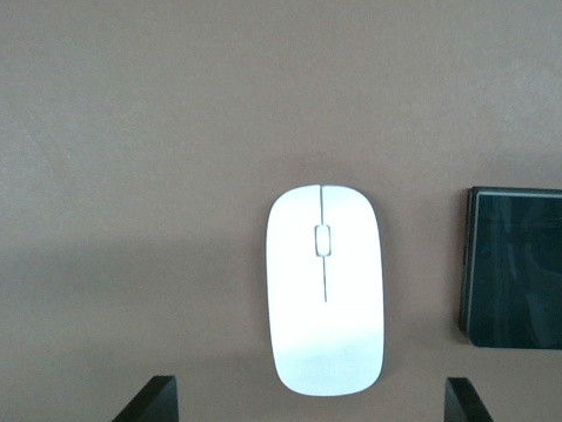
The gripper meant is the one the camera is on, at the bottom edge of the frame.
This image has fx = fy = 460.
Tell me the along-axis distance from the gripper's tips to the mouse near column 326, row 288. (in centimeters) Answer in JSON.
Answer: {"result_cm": 5.4}
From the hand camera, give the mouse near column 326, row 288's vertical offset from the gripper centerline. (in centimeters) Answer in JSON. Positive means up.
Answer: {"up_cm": 3.1}
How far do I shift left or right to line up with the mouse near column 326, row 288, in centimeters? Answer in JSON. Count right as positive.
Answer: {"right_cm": 0.4}
